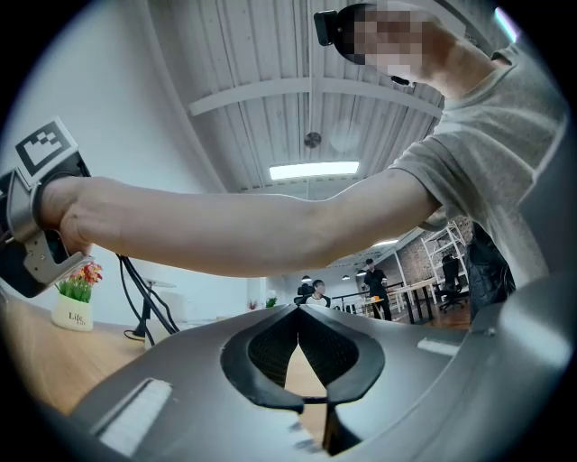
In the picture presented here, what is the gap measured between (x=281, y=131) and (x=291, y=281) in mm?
3416

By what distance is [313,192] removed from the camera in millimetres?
2155

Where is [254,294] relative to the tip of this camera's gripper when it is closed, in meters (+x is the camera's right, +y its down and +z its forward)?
(-0.639, 1.100, 2.220)

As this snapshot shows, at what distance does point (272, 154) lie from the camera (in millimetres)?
1730

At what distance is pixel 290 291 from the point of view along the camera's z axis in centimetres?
352.4

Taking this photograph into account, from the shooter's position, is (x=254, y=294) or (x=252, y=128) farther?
(x=254, y=294)

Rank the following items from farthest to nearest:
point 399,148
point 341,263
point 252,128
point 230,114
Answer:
point 341,263 > point 399,148 > point 252,128 > point 230,114

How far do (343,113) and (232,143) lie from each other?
1.48m

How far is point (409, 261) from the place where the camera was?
10.974ft

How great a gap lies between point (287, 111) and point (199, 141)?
3.415 feet

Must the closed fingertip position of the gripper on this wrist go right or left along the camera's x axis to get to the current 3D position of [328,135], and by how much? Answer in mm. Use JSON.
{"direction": "right", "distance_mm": 523}

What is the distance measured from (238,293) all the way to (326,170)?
7.255ft

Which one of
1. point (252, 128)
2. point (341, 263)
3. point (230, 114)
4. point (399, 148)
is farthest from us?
point (341, 263)

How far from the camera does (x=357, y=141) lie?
5.379ft

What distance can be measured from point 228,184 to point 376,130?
7.528 feet

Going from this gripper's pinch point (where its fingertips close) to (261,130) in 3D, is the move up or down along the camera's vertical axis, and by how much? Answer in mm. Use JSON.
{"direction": "up", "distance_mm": 1306}

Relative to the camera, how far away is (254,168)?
6.146 feet

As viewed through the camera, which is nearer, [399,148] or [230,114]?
[230,114]

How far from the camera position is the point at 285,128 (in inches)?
56.91

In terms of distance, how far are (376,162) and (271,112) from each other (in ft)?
6.03

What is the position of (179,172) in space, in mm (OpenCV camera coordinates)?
(-1070, -580, 1061)

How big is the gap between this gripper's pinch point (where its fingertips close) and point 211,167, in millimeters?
1864

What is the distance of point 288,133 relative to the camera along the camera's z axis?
1506 mm

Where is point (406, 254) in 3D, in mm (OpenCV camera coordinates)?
(3691, 699, 3489)

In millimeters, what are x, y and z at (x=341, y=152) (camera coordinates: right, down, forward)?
(777, -1193, 1787)

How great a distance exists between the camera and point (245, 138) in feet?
4.89

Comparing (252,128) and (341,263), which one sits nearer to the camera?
(252,128)
